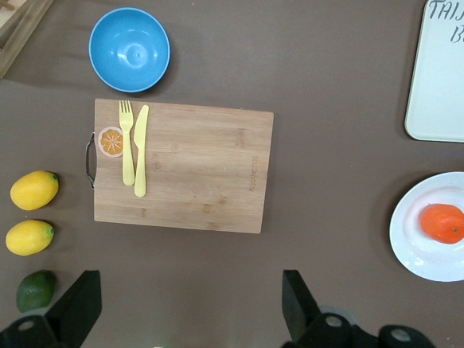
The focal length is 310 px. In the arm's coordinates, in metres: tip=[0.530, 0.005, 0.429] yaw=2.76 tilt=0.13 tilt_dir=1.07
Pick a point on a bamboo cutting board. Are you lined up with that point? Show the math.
Bamboo cutting board: pixel (208, 153)
Where the gripper would land: (209, 145)
Offset right in the image ≈ -0.003 m
Offset up in the image ≈ -0.015 m
Image right, in the arm's axes = (cos(yaw), sin(yaw)) = (cos(2.76), sin(2.76)) = (-0.928, 0.372)
Image up, in the arm's axes = (-sin(yaw), cos(yaw)) = (-0.372, -0.928)
Move = offset right × image right + offset up × image up = -0.003 × (-0.928, 0.372) + (-0.015) × (-0.372, -0.928) = (0.008, 0.013) m
Target = tip + move = (0.530, 0.005) + (0.008, 0.013) = (0.538, 0.018) m
Distance to move = √(0.008² + 0.013²) = 0.015 m
Lined up (within 0.02 m)? 0.015 < 0.02, so yes
